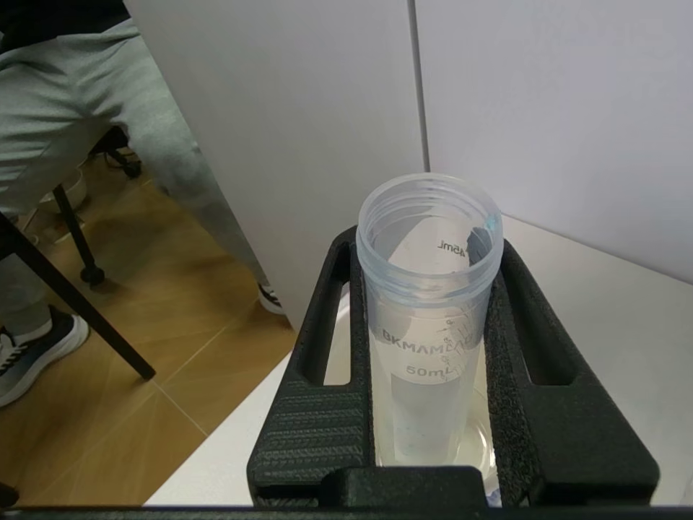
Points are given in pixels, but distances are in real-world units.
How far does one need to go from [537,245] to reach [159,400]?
3.691ft

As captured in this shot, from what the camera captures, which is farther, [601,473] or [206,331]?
[206,331]

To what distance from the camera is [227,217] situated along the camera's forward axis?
111.2 cm

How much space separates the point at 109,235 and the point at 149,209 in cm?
16.2

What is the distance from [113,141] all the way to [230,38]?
96.0cm

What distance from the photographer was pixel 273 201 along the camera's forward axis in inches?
25.81

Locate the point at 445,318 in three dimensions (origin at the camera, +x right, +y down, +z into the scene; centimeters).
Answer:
(2.3, 1.3, 10.4)

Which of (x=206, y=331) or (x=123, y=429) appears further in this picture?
(x=206, y=331)

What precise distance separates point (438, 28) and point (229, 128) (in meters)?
0.382

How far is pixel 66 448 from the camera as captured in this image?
1.170 metres

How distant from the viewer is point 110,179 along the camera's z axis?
1983mm

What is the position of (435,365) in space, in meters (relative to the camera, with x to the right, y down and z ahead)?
(0.023, 0.026, 0.116)

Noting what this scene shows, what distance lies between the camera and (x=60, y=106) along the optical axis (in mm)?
1102

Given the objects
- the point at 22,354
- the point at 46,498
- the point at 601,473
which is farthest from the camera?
the point at 22,354

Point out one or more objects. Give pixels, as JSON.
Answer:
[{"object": "empty clear test tube", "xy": [429, 289]}]

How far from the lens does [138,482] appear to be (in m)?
1.064

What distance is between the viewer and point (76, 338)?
4.465 ft

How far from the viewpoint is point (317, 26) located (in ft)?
1.152
